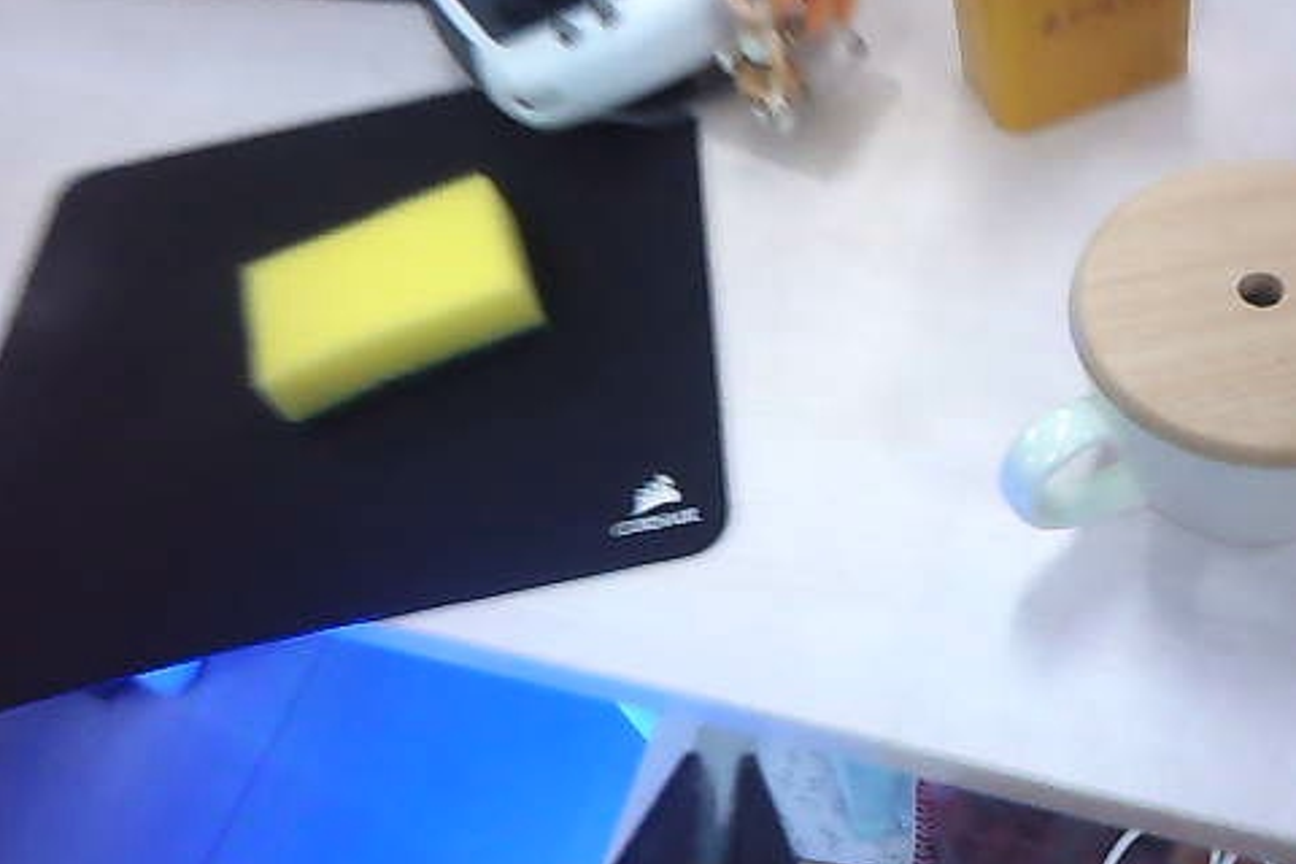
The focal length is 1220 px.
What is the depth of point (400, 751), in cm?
118.9
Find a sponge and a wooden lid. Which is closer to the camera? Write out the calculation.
Sponge: at (422, 282), depth ~ 46.8 cm
Wooden lid: at (1256, 317), depth ~ 33.8 cm
Compare the depths: 33.8 < 46.8
Closer to the camera: wooden lid
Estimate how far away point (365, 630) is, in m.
0.427
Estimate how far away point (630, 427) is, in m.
0.451
